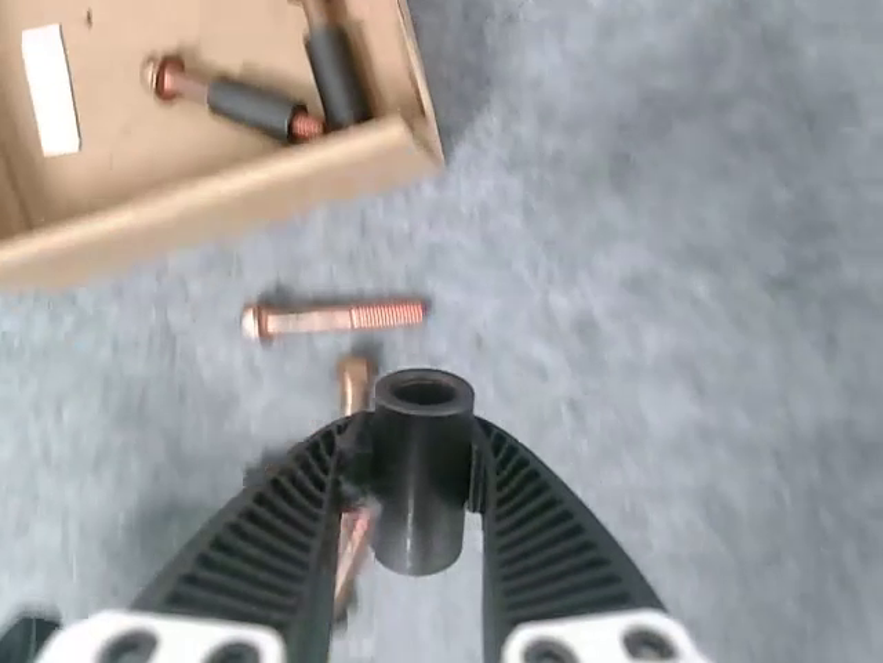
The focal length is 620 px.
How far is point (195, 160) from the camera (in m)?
0.261
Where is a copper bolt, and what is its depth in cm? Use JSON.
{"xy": [265, 323], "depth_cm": 25.2}
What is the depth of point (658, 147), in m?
0.241
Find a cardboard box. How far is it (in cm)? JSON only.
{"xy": [160, 178], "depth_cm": 26.4}
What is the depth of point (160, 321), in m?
0.273
